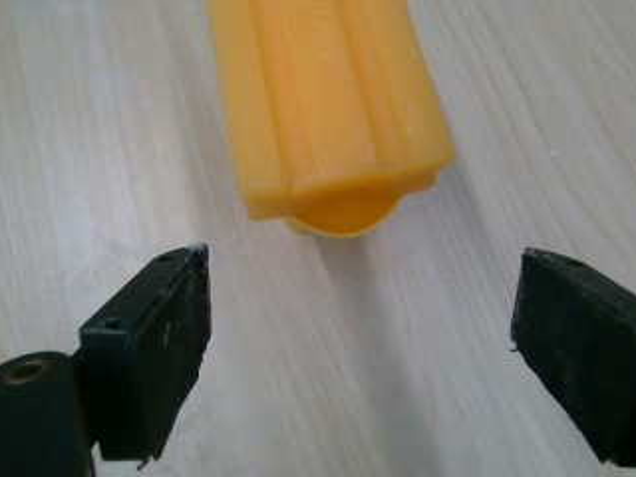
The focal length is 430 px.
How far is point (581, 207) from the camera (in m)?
0.228
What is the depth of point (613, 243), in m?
0.223
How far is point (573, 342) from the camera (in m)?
0.078
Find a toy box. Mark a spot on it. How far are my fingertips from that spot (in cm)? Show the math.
Where the fingertips would meet: at (353, 263), depth ≈ 11.2 cm
Toy box: at (328, 106), depth ≈ 14.2 cm
Forward = object depth - fingertip depth = 14.2 - 11.2 = 3.0 cm
Right of the fingertips ≈ -0.6 cm
Down from the fingertips ≈ -5.0 cm
Straight-line distance = sqrt(forward^2 + right^2 + down^2) = sqrt(3.0^2 + (-0.6)^2 + (-5.0)^2) = 5.9 cm
